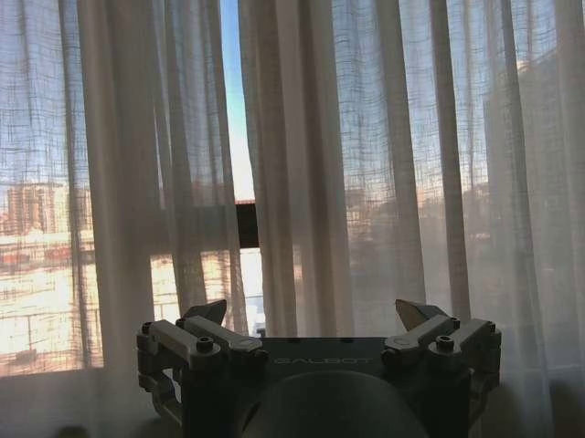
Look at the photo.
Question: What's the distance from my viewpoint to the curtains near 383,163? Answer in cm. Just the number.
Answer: 63.6

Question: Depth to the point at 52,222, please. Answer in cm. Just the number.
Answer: 56.2

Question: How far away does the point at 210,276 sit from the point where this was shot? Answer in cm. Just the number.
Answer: 58.2

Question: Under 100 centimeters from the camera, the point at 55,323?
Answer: Yes.

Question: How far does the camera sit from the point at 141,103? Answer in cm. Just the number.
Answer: 56.8

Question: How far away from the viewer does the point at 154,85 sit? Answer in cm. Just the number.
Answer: 57.1

